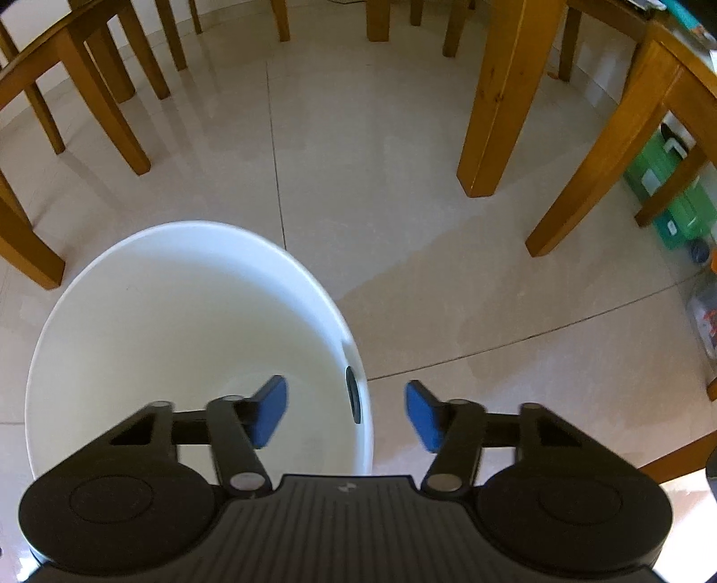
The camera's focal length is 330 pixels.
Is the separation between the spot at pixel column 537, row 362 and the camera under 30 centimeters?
Nope.

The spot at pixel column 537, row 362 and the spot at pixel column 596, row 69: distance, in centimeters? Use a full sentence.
Measured in 3D, the distance from the spot at pixel column 537, row 362 to the spot at pixel column 596, row 69 is 98.6 centimeters.

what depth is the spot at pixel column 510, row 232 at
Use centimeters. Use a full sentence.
Measured from the camera, the spot at pixel column 510, row 232 is 50.3 centimeters away.

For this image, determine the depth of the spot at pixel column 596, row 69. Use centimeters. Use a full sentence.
Measured from the camera, the spot at pixel column 596, row 69 is 64.4 centimeters away.

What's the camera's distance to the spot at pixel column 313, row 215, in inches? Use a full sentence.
The spot at pixel column 313, row 215 has a depth from the camera of 20.4 inches.

